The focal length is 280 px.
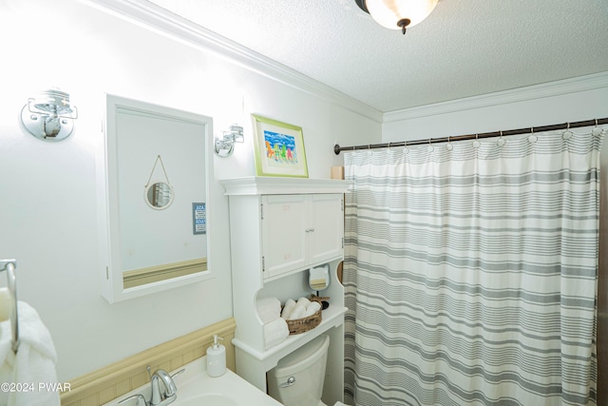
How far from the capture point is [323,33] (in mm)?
1305

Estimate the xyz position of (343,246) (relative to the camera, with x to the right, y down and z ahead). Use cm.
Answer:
(26, 29, 186)

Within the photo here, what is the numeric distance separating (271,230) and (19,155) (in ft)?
3.06

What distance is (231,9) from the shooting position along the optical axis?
113 centimetres

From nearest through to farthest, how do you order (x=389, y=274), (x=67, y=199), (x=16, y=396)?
(x=16, y=396) → (x=67, y=199) → (x=389, y=274)

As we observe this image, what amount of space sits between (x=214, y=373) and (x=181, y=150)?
3.37 feet

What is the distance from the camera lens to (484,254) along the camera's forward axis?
162 cm

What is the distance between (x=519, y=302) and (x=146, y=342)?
1880mm

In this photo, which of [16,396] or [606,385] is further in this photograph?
[606,385]

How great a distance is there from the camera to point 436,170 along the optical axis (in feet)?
5.74

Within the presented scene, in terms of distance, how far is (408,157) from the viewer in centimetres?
186

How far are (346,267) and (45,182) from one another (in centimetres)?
177

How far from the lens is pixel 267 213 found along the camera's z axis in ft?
4.46

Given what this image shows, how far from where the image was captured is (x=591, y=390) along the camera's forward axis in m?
1.49

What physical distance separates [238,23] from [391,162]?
122 centimetres

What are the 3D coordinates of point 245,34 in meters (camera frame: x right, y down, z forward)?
(-0.27, -0.79, 1.32)

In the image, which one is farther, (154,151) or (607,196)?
(607,196)

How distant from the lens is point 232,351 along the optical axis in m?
1.47

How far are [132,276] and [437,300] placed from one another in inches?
66.5

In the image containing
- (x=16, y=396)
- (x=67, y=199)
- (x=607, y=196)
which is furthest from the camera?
(x=607, y=196)

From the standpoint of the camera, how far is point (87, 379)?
102 cm

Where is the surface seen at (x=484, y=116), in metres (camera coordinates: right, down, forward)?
(1.43, -0.69, 2.24)
